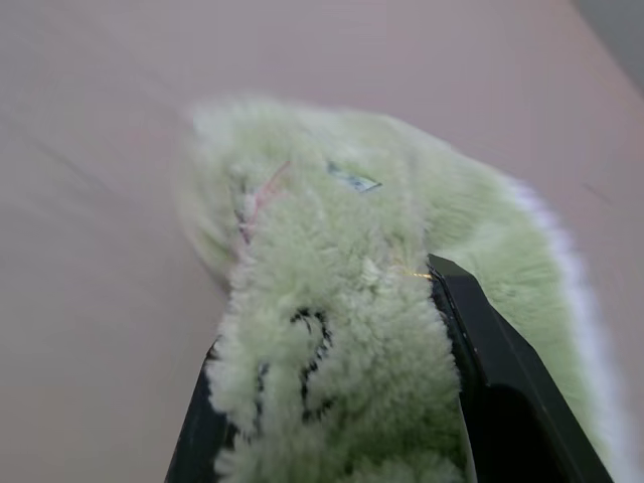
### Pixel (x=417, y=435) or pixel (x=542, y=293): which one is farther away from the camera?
Pixel (x=542, y=293)

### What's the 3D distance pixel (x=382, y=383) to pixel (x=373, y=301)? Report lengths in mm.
About 13 mm

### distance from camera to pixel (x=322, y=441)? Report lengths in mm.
About 60 mm

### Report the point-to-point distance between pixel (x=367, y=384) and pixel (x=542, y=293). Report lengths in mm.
About 63 mm

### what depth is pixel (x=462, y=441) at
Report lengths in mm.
About 63 mm

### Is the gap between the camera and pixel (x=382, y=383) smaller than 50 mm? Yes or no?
No

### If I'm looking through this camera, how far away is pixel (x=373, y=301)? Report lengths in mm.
About 67 mm

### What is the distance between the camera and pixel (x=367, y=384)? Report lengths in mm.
About 62 mm

